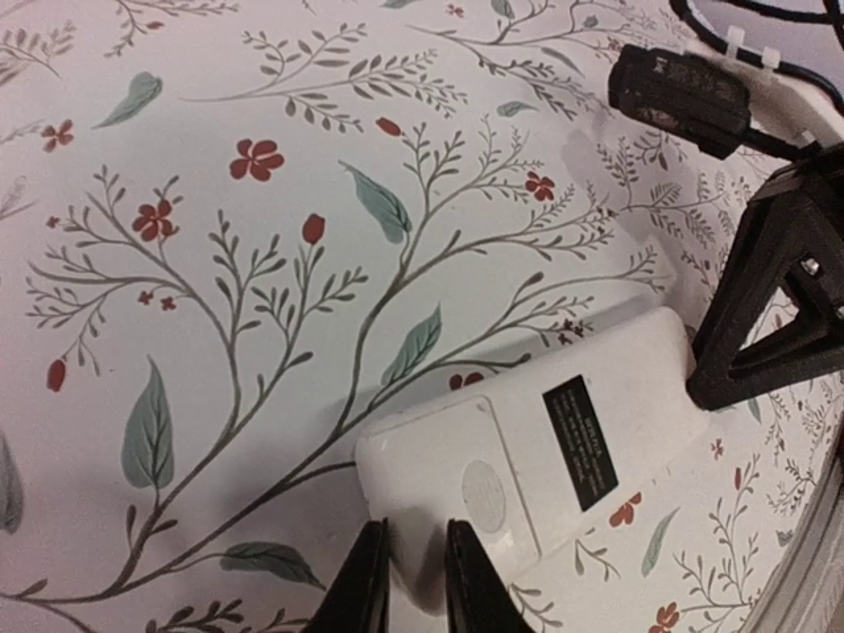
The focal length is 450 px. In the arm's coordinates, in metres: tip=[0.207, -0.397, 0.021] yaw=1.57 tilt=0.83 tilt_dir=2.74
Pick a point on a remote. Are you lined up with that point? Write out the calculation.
Remote: at (554, 449)
Where the gripper would land if lowered vertically: (418, 542)
Gap right in the image ≈ 0.040 m
Gap up in the image ≈ 0.021 m
Image right, in the arm's axes = (cos(yaw), sin(yaw)) = (cos(1.57), sin(1.57)) = (0.001, 1.000)
Image up, in the arm's axes = (-sin(yaw), cos(yaw)) = (-1.000, 0.001)
Move = gap right * image right + gap up * image up = 0.040 * (0.001, 1.000) + 0.021 * (-1.000, 0.001) = (-0.021, 0.040) m
New position = tip + move = (0.207, -0.397) + (-0.021, 0.040) = (0.186, -0.357) m
Length of the move = sqrt((-0.021)^2 + 0.040^2) = 0.045 m
Lined up (within 0.02 m)? 0.045 >= 0.02, so no
